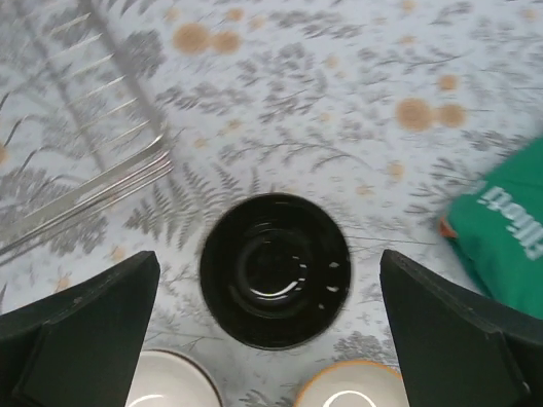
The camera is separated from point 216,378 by 37.3 cm.
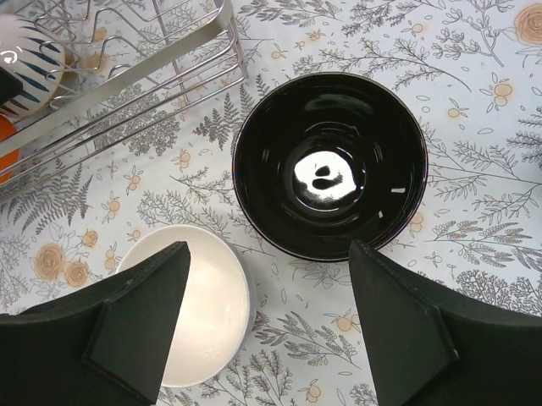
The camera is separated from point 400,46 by 30.5 cm.
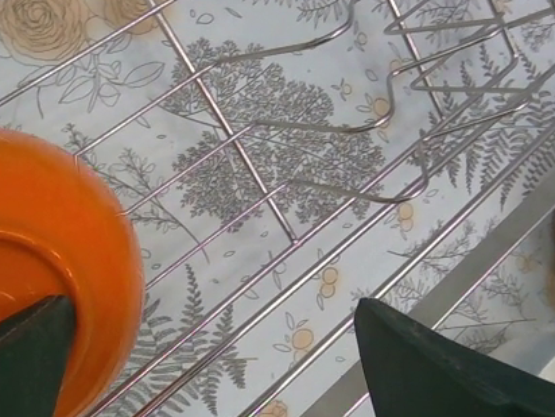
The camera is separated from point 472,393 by 8.5 cm.
